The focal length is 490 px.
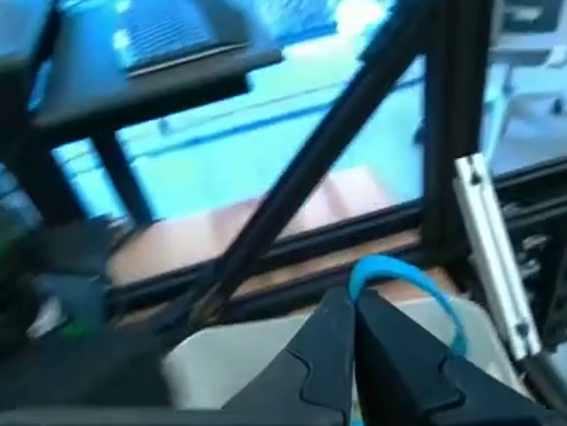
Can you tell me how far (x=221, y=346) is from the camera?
31.8 centimetres

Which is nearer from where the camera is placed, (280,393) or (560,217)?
(280,393)

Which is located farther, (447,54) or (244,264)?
(244,264)

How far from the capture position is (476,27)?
0.940ft

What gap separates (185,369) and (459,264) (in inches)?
9.56

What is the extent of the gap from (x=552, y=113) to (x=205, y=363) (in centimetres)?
198.2

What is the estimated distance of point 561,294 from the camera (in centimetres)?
45.4

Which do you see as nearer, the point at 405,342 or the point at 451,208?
the point at 405,342

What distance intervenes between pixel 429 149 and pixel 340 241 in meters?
0.137

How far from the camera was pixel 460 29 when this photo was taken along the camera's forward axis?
28.6cm

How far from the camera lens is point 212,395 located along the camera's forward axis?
0.312 meters

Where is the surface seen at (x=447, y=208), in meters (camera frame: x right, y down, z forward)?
(0.132, -0.004, 0.384)

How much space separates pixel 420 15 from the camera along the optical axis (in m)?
0.283

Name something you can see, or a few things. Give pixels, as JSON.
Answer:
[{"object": "blue rubber band", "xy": [414, 282]}]

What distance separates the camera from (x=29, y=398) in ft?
0.380

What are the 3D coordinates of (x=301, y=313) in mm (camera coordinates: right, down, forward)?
(16, 87, 415)

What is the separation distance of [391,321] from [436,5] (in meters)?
0.247

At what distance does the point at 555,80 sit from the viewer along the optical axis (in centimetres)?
206.6
